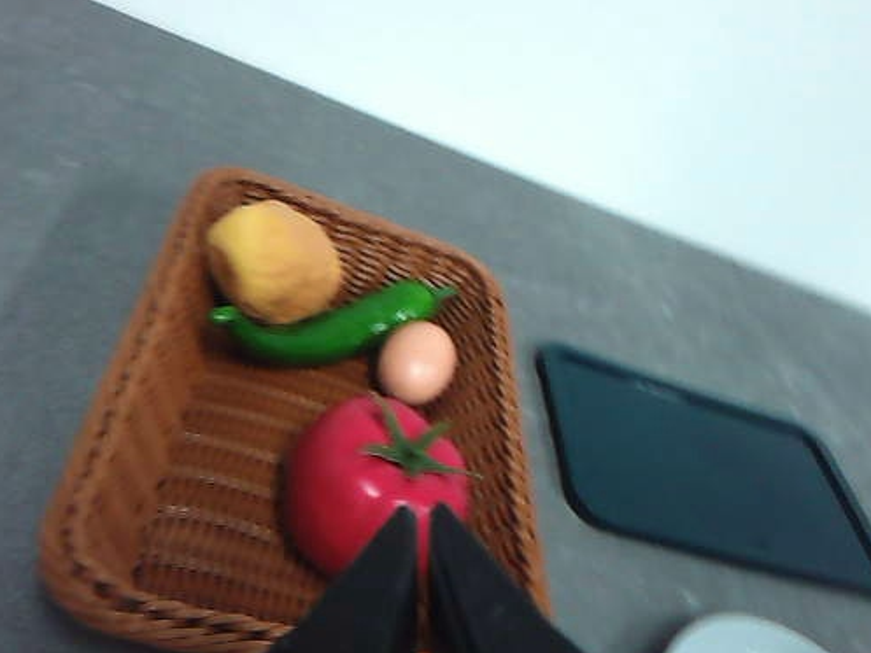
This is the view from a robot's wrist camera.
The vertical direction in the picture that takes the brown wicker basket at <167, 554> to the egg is up.
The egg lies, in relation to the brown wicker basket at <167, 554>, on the right side of it in the image.
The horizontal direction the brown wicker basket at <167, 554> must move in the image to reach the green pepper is right.
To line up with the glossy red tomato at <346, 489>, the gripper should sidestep left.
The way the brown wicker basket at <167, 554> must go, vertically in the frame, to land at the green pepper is up.
